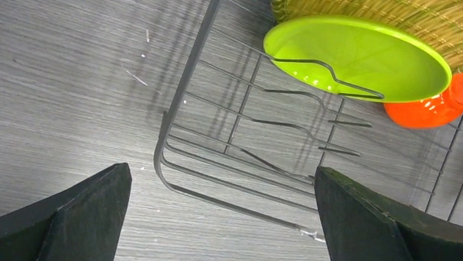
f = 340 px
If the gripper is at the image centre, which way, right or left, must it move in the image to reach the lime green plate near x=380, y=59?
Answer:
right
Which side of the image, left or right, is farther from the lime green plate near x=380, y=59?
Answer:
left
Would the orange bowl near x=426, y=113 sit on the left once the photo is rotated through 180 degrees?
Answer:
yes
